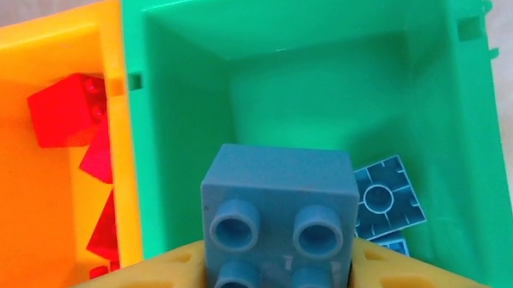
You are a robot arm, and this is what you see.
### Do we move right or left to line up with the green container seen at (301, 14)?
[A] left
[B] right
[B]

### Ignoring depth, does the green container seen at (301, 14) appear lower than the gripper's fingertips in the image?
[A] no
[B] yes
[A]

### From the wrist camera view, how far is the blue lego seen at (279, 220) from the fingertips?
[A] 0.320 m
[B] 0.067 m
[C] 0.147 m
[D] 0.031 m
[D]

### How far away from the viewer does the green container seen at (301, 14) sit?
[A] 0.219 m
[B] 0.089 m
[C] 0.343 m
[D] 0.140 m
[D]

